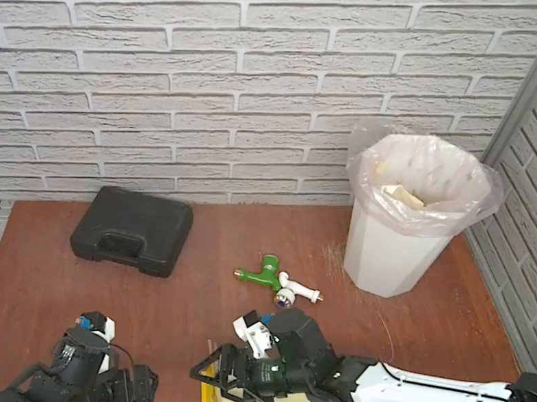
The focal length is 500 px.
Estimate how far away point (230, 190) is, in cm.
122.7
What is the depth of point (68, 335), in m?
0.590
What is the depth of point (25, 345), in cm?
98.9
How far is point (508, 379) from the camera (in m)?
0.950
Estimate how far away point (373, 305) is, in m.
1.050
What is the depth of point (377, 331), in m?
1.011
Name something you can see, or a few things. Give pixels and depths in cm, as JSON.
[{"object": "pink plastic bin liner", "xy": [450, 202], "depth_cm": 84.0}, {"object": "white trash bin", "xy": [408, 201], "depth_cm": 83.2}, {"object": "green white toy faucet", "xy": [286, 289], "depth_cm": 104.2}, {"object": "black plastic tool case", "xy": [139, 230], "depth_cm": 109.5}]
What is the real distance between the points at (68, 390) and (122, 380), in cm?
11.7
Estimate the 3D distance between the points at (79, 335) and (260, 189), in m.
0.737
